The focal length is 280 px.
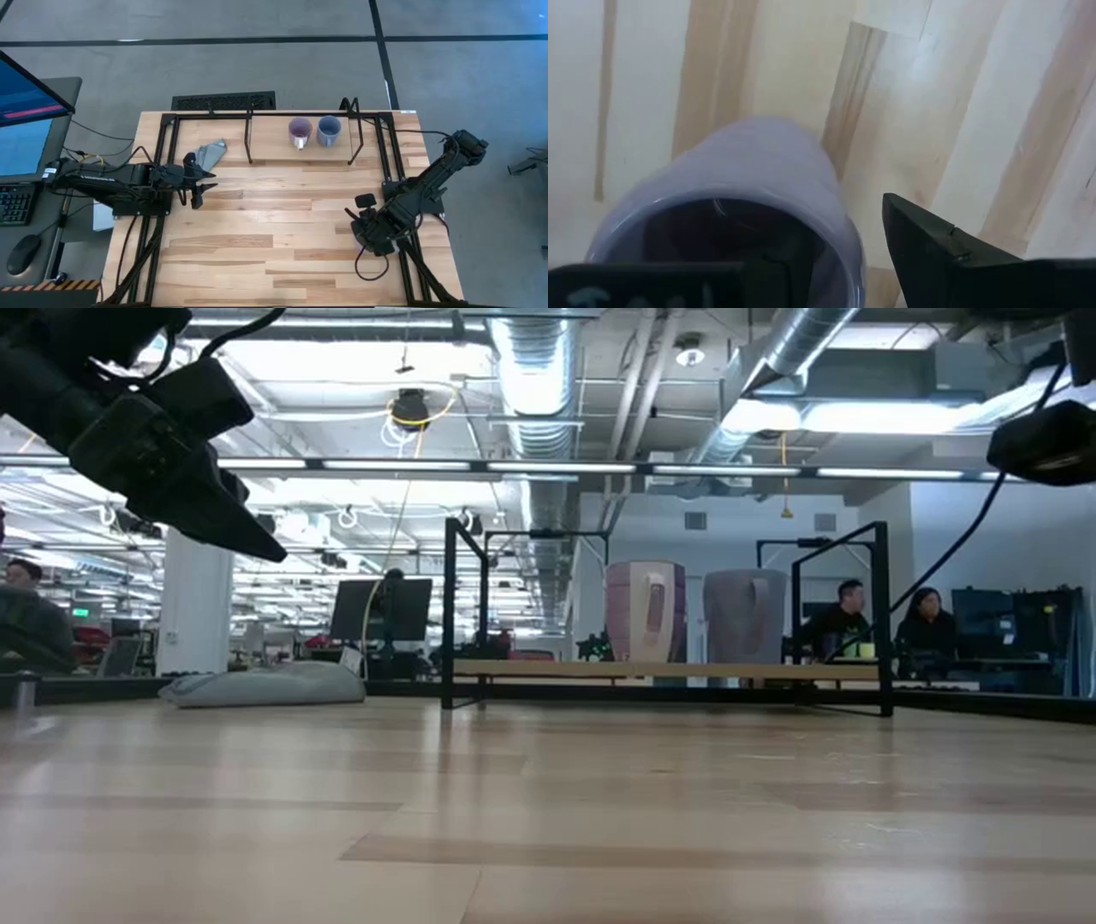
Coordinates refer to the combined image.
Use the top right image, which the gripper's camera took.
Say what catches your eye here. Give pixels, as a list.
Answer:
- pale lilac mug [745,188]

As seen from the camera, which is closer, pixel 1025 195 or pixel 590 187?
pixel 590 187

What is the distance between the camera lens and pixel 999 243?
20.6 centimetres

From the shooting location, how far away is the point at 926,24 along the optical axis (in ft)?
0.54

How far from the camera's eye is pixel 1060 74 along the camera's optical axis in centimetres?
17.8

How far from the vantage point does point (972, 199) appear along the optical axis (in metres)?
0.20

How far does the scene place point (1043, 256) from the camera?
212 millimetres

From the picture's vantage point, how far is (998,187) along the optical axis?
0.20 m

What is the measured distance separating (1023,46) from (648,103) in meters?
0.23

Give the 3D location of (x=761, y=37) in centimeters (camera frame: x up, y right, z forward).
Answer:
(6.8, -3.6, 15.9)

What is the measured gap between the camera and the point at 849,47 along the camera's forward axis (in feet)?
0.54

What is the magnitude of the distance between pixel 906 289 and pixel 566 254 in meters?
0.22

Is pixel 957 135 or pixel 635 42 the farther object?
pixel 957 135

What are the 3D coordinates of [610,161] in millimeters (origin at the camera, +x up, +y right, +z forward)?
(-4, -132, 171)

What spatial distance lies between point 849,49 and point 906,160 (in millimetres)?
80

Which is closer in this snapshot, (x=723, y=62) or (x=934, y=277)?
(x=934, y=277)

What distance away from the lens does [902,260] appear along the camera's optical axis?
86mm

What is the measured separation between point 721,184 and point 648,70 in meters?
0.12
